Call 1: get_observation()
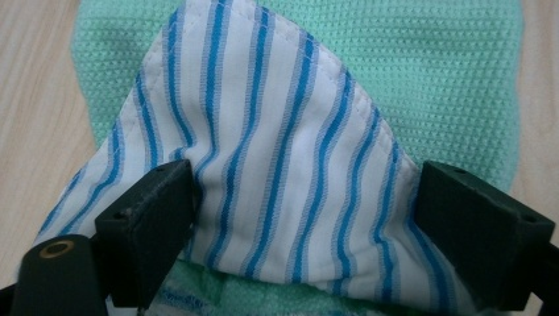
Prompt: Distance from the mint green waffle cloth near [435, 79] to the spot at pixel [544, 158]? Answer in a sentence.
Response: Going straight from the spot at pixel [544, 158] to the mint green waffle cloth near [435, 79] covers 6.0 cm.

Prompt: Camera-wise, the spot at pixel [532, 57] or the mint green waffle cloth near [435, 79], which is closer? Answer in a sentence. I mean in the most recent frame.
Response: Of the spot at pixel [532, 57] and the mint green waffle cloth near [435, 79], the lower depth value goes to the mint green waffle cloth near [435, 79].

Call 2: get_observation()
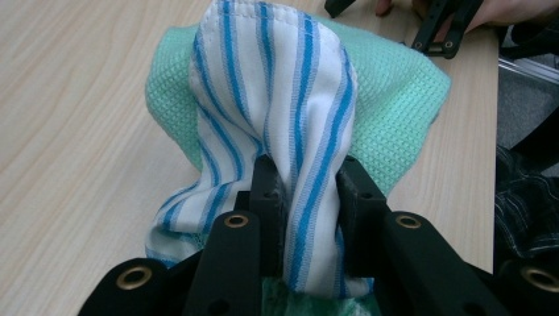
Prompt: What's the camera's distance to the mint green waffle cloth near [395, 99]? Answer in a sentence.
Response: Relative to the camera, the mint green waffle cloth near [395, 99] sits at a depth of 10.9 cm.

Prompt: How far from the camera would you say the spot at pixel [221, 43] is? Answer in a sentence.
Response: The camera sees the spot at pixel [221, 43] at a depth of 9.0 cm.

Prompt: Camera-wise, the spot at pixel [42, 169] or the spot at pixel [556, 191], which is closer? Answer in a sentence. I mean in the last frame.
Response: Measured from the camera, the closer of the spot at pixel [42, 169] and the spot at pixel [556, 191] is the spot at pixel [42, 169].

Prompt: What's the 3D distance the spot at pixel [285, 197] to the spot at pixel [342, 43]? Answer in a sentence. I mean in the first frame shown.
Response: Measured point to point, the spot at pixel [285, 197] and the spot at pixel [342, 43] are 5.7 cm apart.

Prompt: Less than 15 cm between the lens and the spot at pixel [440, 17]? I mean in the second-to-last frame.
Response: yep

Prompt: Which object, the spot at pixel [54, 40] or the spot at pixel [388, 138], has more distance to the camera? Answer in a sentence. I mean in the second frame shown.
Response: Depth comparison of the spot at pixel [54, 40] and the spot at pixel [388, 138]: the farther is the spot at pixel [54, 40].

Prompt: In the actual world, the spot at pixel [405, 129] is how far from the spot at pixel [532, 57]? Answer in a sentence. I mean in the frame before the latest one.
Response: The spot at pixel [405, 129] and the spot at pixel [532, 57] are 7.6 cm apart.

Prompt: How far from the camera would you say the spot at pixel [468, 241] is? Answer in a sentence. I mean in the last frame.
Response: The distance from the camera to the spot at pixel [468, 241] is 22.8 cm.

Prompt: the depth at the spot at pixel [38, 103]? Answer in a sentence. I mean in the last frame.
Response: The depth of the spot at pixel [38, 103] is 22.5 cm.

